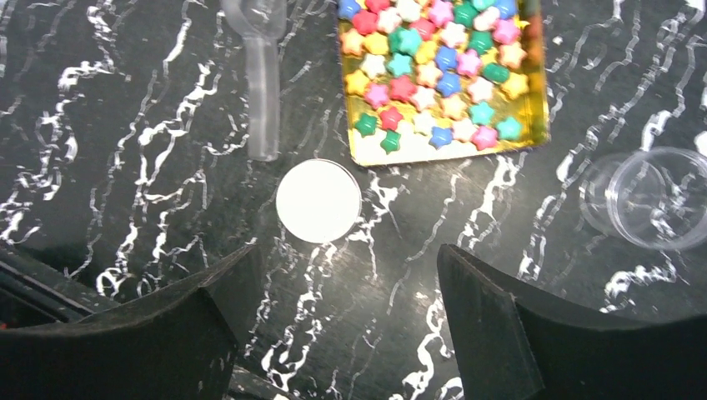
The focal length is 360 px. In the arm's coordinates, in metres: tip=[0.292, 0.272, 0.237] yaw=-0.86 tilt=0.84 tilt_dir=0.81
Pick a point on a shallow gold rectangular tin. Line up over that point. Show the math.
Shallow gold rectangular tin: pixel (526, 107)
Spot straight below the gripper: (374, 214)
Offset right in the picture ≈ 0.144 m
Offset up in the picture ≈ 0.100 m
Picture right, in the arm's axes = (cos(yaw), sin(yaw)) = (cos(-0.86), sin(-0.86)) = (0.652, -0.758)
Picture up, in the arm's axes = (-sin(yaw), cos(yaw)) = (0.758, 0.652)
Move = offset right × picture right + offset up × picture up = 0.144 × (0.652, -0.758) + 0.100 × (0.758, 0.652) = (0.170, -0.044) m
New position = tip + move = (0.292, 0.272) + (0.170, -0.044) = (0.462, 0.228) m
Distance to move = √(0.170² + (-0.044)²) = 0.176 m
Lined up before moving (within 0.02 m)? 0.176 ≥ 0.02, so no
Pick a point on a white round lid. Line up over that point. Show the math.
White round lid: pixel (318, 202)
Spot straight below the gripper: (374, 214)
Offset right in the picture ≈ -0.055 m
Offset up in the picture ≈ 0.013 m
Picture right, in the arm's axes = (cos(yaw), sin(yaw)) = (cos(-0.86), sin(-0.86)) = (0.652, -0.758)
Picture up, in the arm's axes = (-sin(yaw), cos(yaw)) = (0.758, 0.652)
Move = offset right × picture right + offset up × picture up = -0.055 × (0.652, -0.758) + 0.013 × (0.758, 0.652) = (-0.026, 0.050) m
New position = tip + move = (0.292, 0.272) + (-0.026, 0.050) = (0.266, 0.322) m
Distance to move = √((-0.026)² + 0.050²) = 0.056 m
Lined up before moving (within 0.02 m)? 0.056 ≥ 0.02, so no
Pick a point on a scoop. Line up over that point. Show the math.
Scoop: pixel (258, 24)
Spot straight below the gripper: (374, 214)
Offset right in the picture ≈ -0.112 m
Offset up in the picture ≈ 0.190 m
Picture right, in the arm's axes = (cos(yaw), sin(yaw)) = (cos(-0.86), sin(-0.86)) = (0.652, -0.758)
Picture up, in the arm's axes = (-sin(yaw), cos(yaw)) = (0.758, 0.652)
Move = offset right × picture right + offset up × picture up = -0.112 × (0.652, -0.758) + 0.190 × (0.758, 0.652) = (0.071, 0.209) m
New position = tip + move = (0.292, 0.272) + (0.071, 0.209) = (0.363, 0.481) m
Distance to move = √(0.071² + 0.209²) = 0.221 m
Lined up before moving (within 0.02 m)? 0.221 ≥ 0.02, so no
